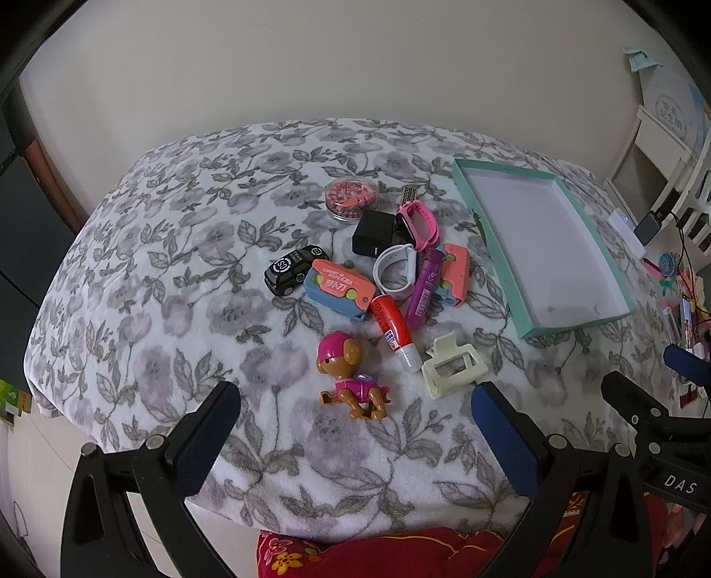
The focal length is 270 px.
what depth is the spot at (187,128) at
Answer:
~20.6 in
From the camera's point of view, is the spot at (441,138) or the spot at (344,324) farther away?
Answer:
the spot at (441,138)
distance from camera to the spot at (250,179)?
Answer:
~15.4 in
